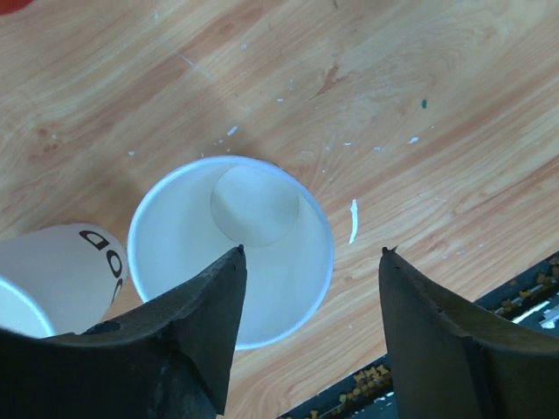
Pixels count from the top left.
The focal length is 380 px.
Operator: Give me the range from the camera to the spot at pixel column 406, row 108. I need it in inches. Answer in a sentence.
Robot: The camera's distance to the spot at pixel column 406, row 108 comes out to 10.0 inches.
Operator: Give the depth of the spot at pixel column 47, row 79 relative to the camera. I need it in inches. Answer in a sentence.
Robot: The camera sees the spot at pixel column 47, row 79 at a depth of 10.2 inches.
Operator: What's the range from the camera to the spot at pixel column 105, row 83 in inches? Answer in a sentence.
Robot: The spot at pixel column 105, row 83 appears at a camera distance of 10.1 inches.
